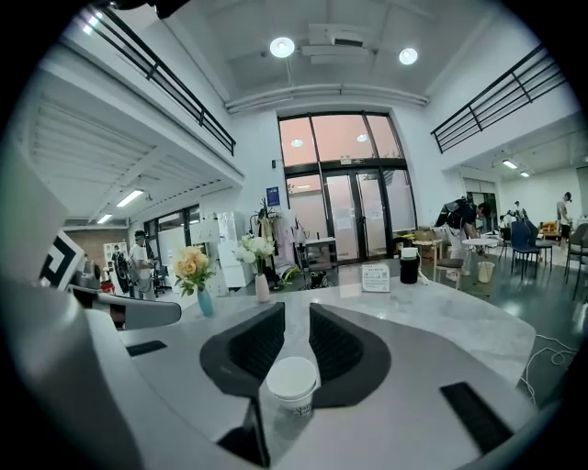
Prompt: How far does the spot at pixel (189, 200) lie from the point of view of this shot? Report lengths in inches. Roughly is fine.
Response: about 132 inches

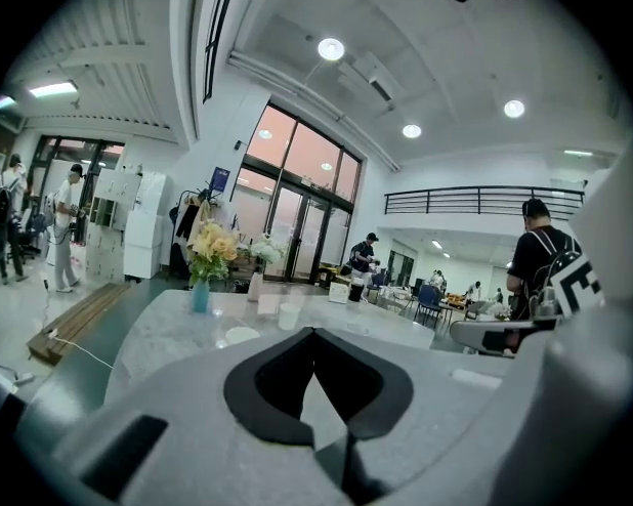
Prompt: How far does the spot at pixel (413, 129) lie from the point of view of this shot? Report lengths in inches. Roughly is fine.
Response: about 128 inches

